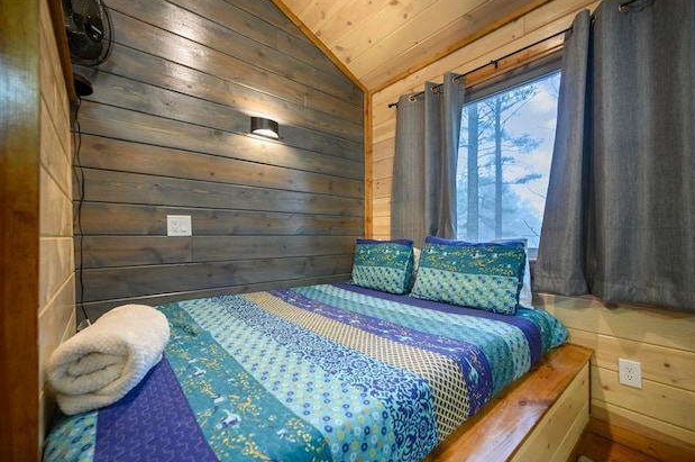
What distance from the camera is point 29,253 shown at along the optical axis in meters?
0.49

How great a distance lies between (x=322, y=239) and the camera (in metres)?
2.36

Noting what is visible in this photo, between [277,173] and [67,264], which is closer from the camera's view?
[67,264]

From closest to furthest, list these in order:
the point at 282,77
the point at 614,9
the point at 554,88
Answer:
the point at 614,9
the point at 554,88
the point at 282,77

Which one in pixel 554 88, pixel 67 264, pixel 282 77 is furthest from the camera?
pixel 282 77

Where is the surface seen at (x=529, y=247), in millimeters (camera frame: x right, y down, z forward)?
(1081, 101, 1717)

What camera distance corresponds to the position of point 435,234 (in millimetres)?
2131

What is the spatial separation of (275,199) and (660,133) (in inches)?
80.1

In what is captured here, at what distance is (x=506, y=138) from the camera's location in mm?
1877

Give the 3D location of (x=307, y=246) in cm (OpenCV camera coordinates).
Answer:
(-31, 12, 226)

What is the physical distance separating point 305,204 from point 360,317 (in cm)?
114

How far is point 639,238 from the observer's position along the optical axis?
4.11ft

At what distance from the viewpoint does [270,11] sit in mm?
2103

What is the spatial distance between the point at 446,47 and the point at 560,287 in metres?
1.73

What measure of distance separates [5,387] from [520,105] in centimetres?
236

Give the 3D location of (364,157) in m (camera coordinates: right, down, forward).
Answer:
(0.15, -0.66, 2.65)

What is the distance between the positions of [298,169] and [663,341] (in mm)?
2211

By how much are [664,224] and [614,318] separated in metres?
0.50

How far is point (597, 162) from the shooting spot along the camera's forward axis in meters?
1.35

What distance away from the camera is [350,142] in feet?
8.36

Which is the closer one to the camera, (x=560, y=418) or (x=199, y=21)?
(x=560, y=418)

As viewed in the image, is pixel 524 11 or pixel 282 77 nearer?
pixel 524 11

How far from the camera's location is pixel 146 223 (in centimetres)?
159
